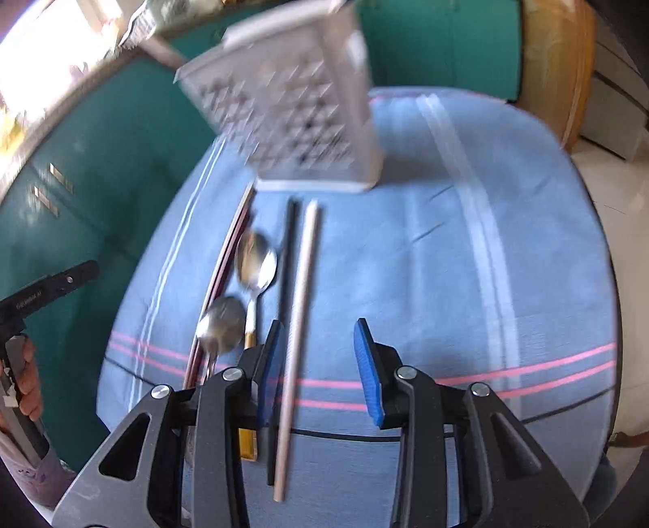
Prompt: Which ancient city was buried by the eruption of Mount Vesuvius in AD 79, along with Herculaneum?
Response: Pompeii

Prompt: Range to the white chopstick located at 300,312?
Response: About 0.179m.

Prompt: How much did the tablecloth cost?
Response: Can't tell from the photo

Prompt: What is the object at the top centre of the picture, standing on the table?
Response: A white utensil holder

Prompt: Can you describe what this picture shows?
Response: A gripper reaches over a round table covered in blue striped cloth, where chopsticks and spoons lie in front of a white holder, with green cabinets behind.

